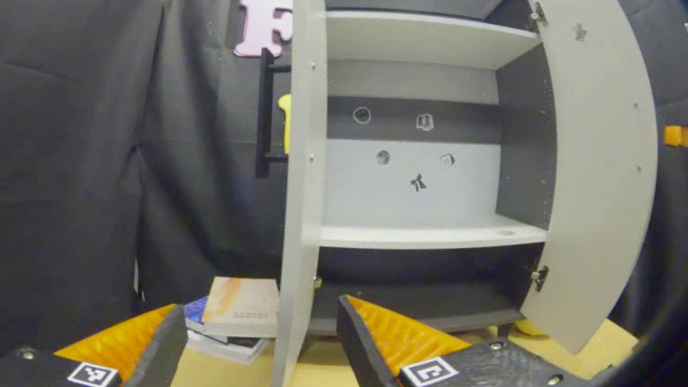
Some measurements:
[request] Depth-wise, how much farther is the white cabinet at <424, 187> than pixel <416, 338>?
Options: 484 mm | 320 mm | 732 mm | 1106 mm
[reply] 732 mm
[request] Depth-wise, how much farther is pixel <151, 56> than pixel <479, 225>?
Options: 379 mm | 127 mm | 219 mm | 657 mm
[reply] 219 mm
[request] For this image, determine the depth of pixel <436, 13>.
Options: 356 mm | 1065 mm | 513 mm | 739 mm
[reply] 739 mm
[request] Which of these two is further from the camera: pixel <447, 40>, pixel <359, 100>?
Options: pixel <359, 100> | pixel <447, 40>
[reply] pixel <359, 100>
